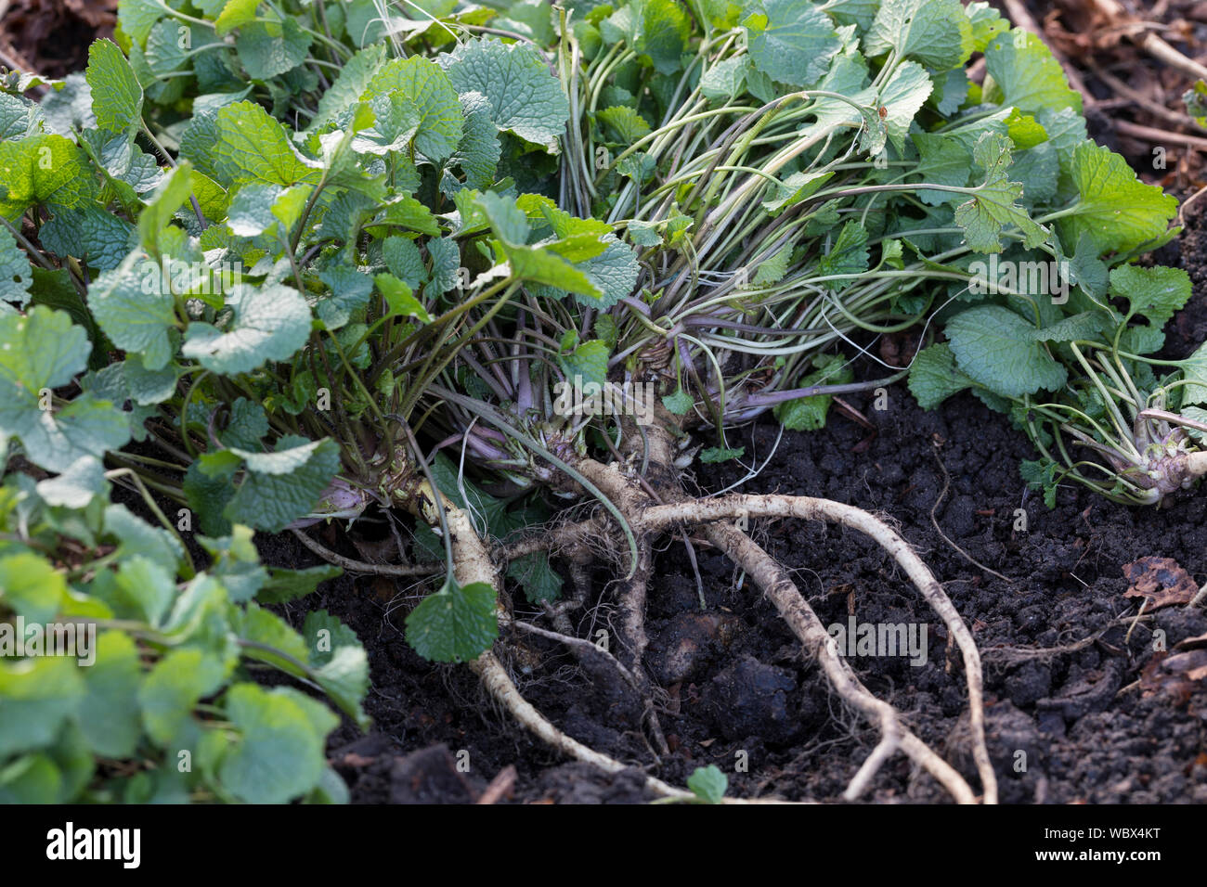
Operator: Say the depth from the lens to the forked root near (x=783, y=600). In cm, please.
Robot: 62.4 cm
